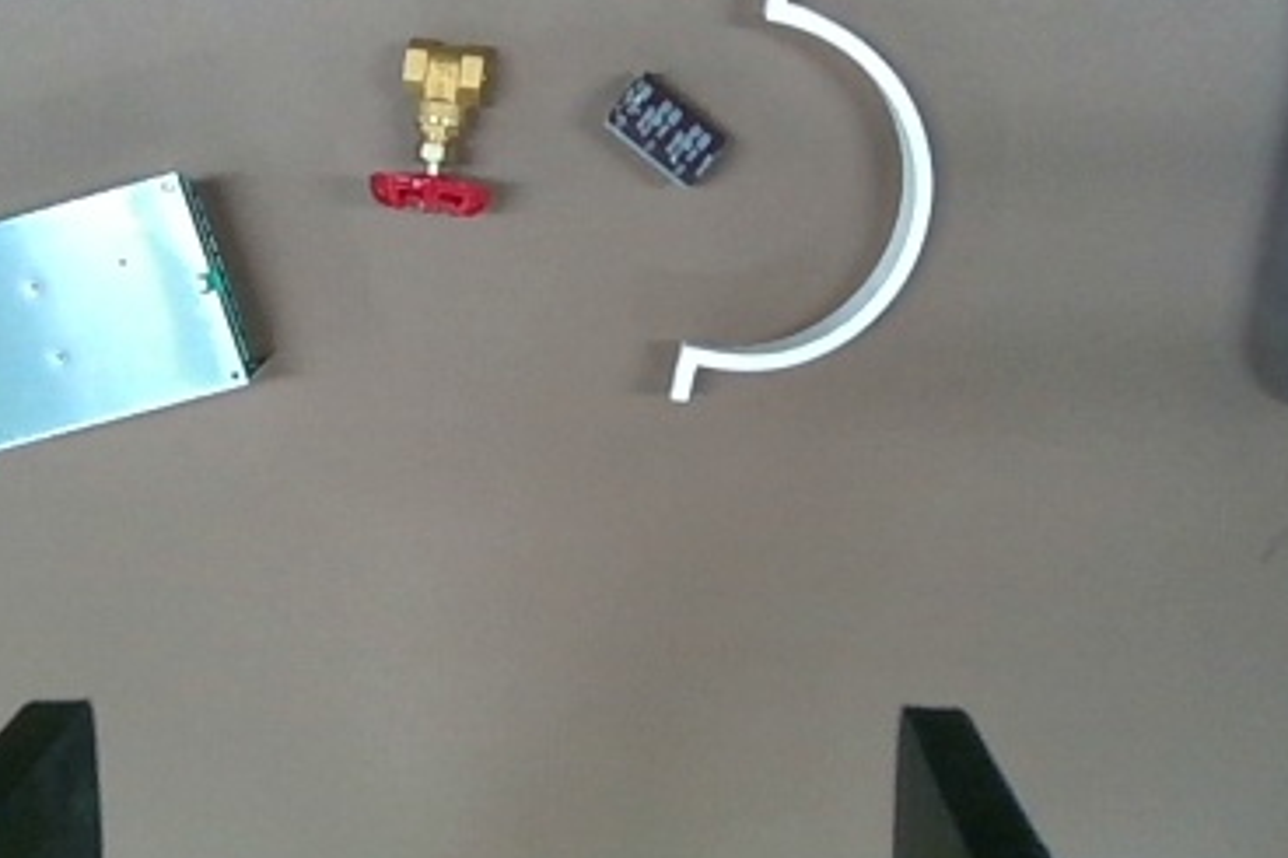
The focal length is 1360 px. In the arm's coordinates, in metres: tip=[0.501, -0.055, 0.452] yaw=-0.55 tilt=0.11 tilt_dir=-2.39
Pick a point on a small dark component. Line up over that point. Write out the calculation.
Small dark component: at (652, 117)
Where the gripper would land: (587, 214)
Offset right in the image ~ 0.028 m
Offset up in the image ~ 0.046 m
Image right, in the arm's axes = (cos(yaw), sin(yaw)) = (cos(-0.55), sin(-0.55)) = (0.853, -0.523)
Image up, in the arm's axes = (-sin(yaw), cos(yaw)) = (0.523, 0.853)
Move = offset right * image right + offset up * image up = 0.028 * (0.853, -0.523) + 0.046 * (0.523, 0.853) = (0.048, 0.025) m
New position = tip + move = (0.501, -0.055) + (0.048, 0.025) = (0.549, -0.030) m
Length of the move = sqrt(0.048**2 + 0.025**2) = 0.054 m
Already lined up (within 0.02 m)? 0.054 >= 0.02, so no
